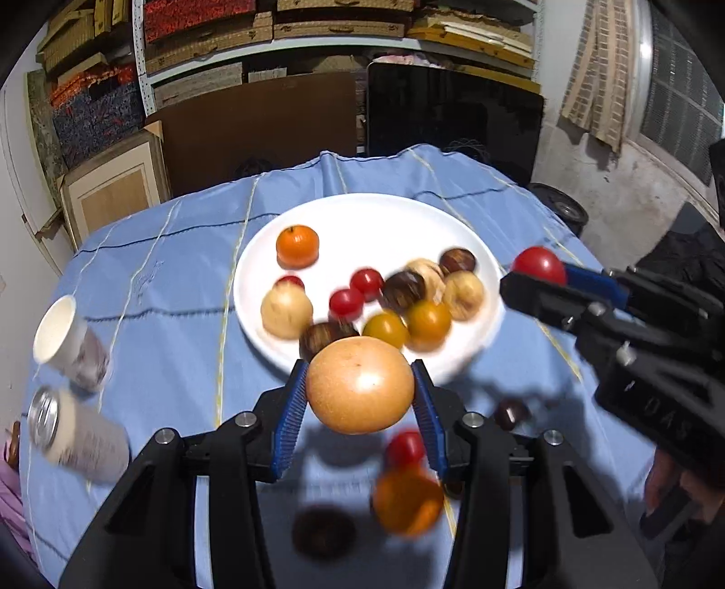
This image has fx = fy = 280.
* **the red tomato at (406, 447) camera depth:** 157 mm
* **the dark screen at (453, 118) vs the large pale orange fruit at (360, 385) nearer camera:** the large pale orange fruit
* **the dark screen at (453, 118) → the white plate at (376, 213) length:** 1032 mm
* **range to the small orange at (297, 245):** 268 mm
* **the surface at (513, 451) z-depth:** 64 mm
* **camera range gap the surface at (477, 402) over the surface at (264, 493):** 48 mm
